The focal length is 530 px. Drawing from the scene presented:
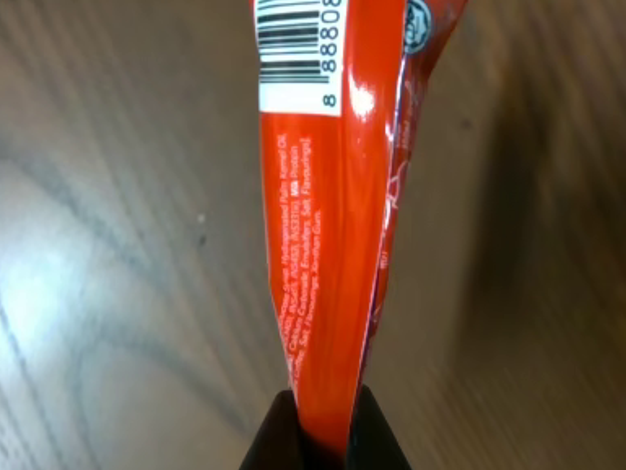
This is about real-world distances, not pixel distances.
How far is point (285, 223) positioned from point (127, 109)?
19.7 centimetres

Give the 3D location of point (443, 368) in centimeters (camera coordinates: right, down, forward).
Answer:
(6.3, 6.4, 25.3)

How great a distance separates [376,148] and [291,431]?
0.136 feet

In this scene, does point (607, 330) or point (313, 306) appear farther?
point (607, 330)

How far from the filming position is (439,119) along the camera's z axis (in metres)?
0.255

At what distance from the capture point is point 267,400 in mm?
248

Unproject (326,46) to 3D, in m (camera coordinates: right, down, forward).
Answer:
(0.002, -0.025, 0.070)

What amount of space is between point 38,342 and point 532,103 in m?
0.261

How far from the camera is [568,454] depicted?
257 millimetres

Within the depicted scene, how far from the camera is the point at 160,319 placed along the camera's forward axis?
245 mm

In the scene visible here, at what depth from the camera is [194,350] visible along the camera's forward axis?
0.246 metres

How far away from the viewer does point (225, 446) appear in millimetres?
247

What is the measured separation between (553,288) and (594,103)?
94 millimetres

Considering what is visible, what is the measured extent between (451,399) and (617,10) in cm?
20.9

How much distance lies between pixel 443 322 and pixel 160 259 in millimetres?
138

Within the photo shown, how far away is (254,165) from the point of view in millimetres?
249

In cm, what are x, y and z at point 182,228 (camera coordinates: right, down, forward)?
(-6.1, -0.3, 24.7)

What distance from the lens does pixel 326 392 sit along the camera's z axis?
0.244 ft

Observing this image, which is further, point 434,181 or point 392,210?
point 434,181

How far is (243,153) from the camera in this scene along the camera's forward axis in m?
0.249

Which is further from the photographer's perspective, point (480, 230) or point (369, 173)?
point (480, 230)
